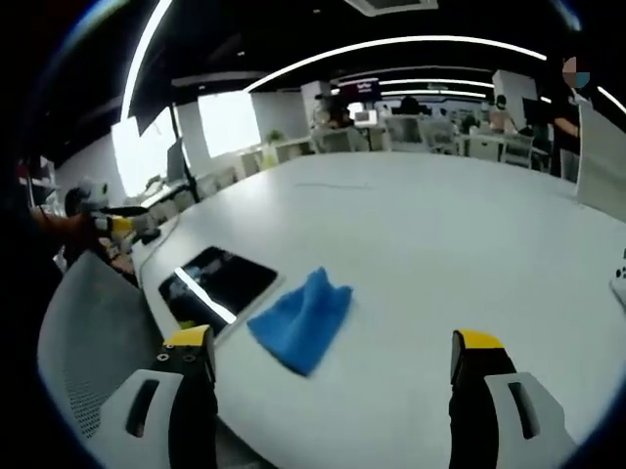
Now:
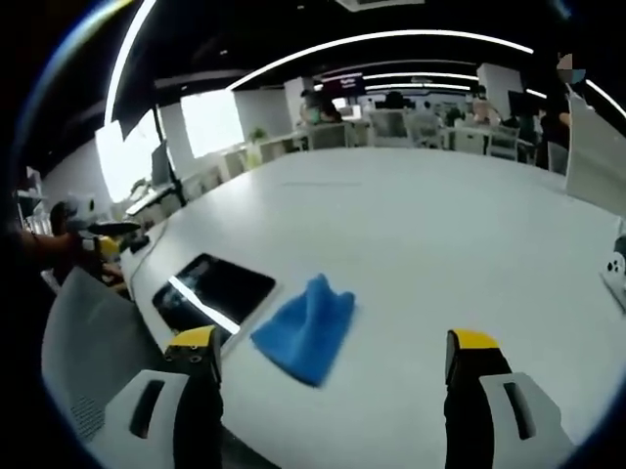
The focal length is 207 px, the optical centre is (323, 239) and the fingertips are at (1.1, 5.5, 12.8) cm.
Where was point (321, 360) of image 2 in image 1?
[314, 350]
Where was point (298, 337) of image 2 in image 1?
[293, 327]
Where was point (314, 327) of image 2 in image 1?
[309, 318]
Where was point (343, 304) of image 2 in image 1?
[340, 297]
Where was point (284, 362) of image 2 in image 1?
[277, 351]
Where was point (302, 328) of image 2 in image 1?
[298, 318]
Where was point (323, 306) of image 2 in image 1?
[320, 298]
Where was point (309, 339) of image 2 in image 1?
[304, 329]
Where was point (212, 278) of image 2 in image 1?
[217, 269]
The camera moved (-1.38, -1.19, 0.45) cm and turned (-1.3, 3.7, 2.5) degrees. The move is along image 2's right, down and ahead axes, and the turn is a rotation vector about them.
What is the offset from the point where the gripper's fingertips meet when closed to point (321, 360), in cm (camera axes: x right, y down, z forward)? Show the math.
In image 1: (314, 350)
Lens distortion: noticeable, but triangulation still works here
Without the rotation = (314, 350) rotated by (1.3, -3.7, -2.5) degrees = (305, 345)
Shift in x = 305 - 321 = -16 px
Pixels from centre = 305 - 323 = -18 px
Depth = (focal length * move right - pixels from centre * move ahead) / shift = (207 * (-1.38) - (-18) * 0.45) / (-16) = (-285.66 - (-8.1)) / (-16) = -277.56 / (-16) = 17.3 cm
Right of the camera: about -0.2 cm
Down from the camera: about 11.5 cm
From the fingertips = (right, down, depth) - fingertips = (-0.2, 11.5, 17.3) - (1.1, 5.5, 12.8) = (-1.3, 6.0, 4.5) cm
Would the fingertips close on that exact spot? no
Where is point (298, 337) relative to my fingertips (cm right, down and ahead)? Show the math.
In image 1: (293, 327)
Lens distortion: small
Without the rotation = (293, 327) rotated by (1.3, -3.7, -2.5) degrees = (283, 324)
Shift in x = 283 - 298 = -15 px
Pixels from centre = 283 - 323 = -40 px
Depth = (focal length * move right - pixels from centre * move ahead) / shift = (207 * (-1.38) - (-40) * 0.45) / (-15) = (-285.66 - (-18)) / (-15) = -267.66 / (-15) = 17.8 cm
Right of the camera: about -2.3 cm
Down from the camera: about 9.2 cm
From the fingertips = (right, down, depth) - fingertips = (-2.3, 9.2, 17.8) - (1.1, 5.5, 12.8) = (-3.4, 3.7, 5.0) cm
Would the fingertips close on that exact spot? no
